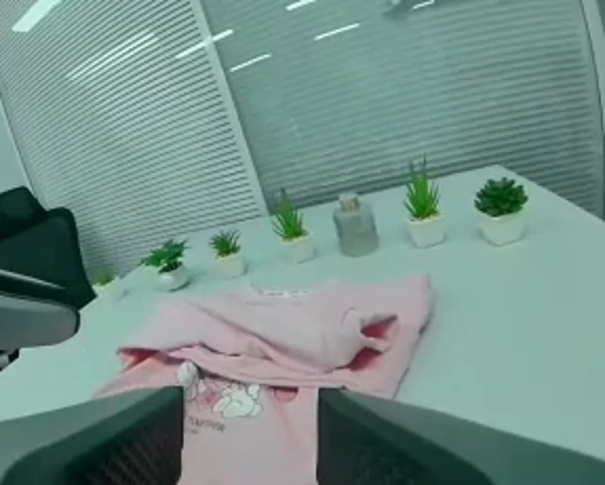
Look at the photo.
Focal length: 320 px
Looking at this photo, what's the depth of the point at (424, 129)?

870 millimeters

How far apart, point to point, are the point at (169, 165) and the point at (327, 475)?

1106 millimeters

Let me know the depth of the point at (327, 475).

90 millimeters

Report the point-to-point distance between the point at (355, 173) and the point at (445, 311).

669 millimeters

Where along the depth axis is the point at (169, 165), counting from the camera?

1030 millimeters

